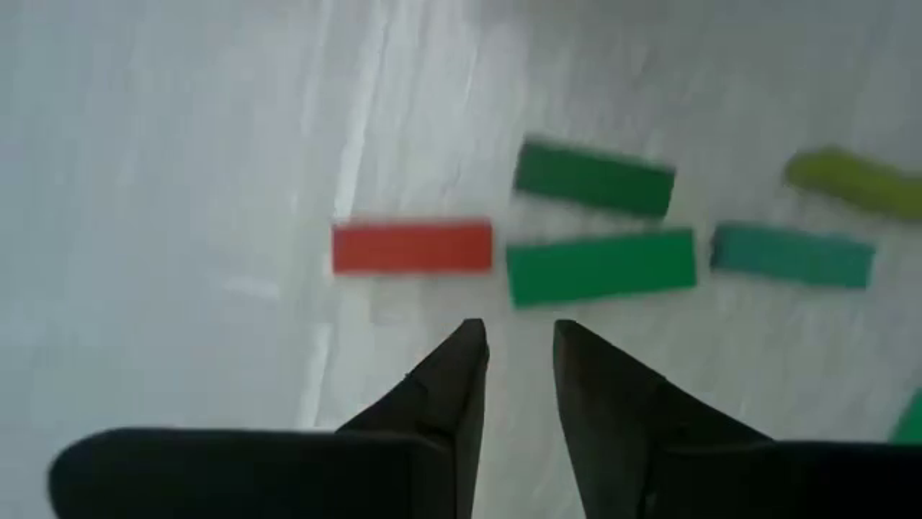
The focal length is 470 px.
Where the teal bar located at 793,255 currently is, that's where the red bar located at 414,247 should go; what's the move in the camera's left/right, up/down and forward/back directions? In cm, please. 18.8 to the right; 0.4 down; 0.6 forward
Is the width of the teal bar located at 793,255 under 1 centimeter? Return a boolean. false
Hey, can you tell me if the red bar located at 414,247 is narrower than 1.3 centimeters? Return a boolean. false
